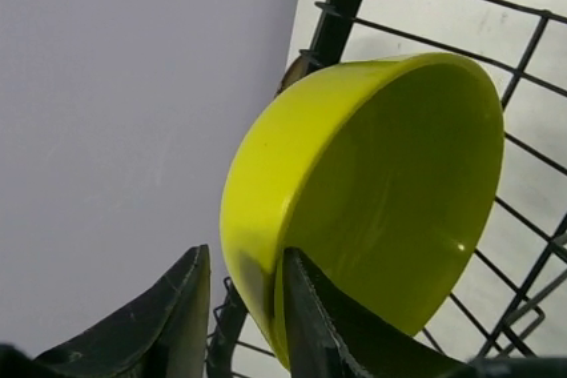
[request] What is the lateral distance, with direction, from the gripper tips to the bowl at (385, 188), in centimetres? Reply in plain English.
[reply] Close to 5.8 cm to the right.
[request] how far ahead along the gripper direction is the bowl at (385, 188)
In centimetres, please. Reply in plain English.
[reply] Approx. 6.1 cm.
